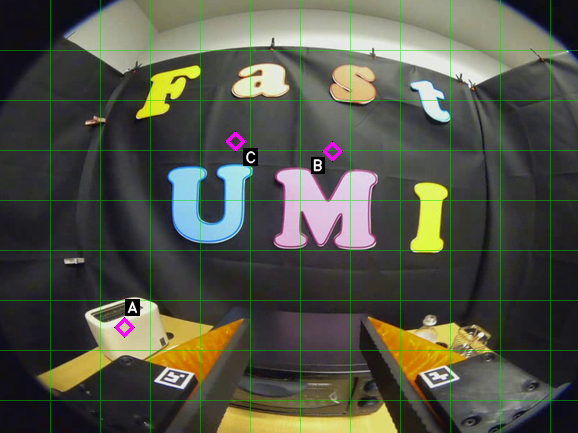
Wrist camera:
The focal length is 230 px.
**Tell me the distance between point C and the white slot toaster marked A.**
Around 769 mm.

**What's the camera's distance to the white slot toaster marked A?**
Around 376 mm.

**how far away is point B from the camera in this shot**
The camera is 812 mm from point B.

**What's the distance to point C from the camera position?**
The camera is 817 mm from point C.

